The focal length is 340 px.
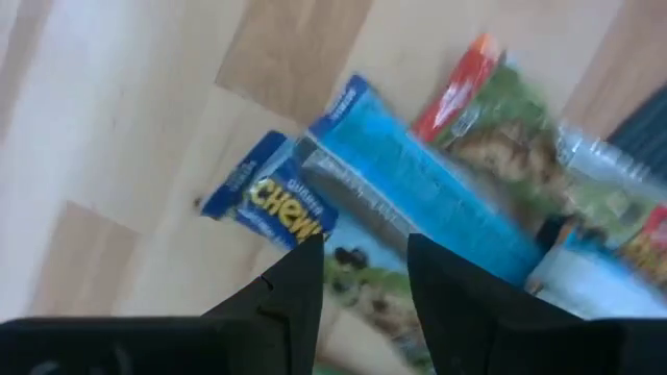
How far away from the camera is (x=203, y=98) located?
14.1 cm

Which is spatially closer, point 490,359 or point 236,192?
point 490,359

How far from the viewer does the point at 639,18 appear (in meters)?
0.129

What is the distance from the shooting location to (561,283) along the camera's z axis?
109mm

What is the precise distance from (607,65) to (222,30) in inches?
6.05

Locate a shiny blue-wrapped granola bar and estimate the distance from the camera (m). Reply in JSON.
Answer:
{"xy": [418, 178], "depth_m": 0.123}

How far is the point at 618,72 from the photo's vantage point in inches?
5.19

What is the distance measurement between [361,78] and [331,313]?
10.1 centimetres

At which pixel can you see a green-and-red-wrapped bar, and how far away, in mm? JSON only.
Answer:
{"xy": [498, 124], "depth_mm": 119}

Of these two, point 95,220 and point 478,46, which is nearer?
point 478,46

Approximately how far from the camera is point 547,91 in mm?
134

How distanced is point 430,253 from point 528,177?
0.181ft

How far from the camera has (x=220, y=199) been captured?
0.125m

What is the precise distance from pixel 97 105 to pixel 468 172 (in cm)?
15.5

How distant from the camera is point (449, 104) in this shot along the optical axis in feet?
0.413

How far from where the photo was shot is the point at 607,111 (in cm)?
13.4

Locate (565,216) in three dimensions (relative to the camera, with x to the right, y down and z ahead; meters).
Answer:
(0.082, 0.009, 0.119)

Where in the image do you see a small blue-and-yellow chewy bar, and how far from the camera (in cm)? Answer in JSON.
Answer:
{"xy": [269, 195], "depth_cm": 12.1}

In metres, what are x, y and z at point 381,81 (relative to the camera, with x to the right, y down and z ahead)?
(0.019, -0.044, 0.137)

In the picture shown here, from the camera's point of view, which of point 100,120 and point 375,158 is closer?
point 375,158
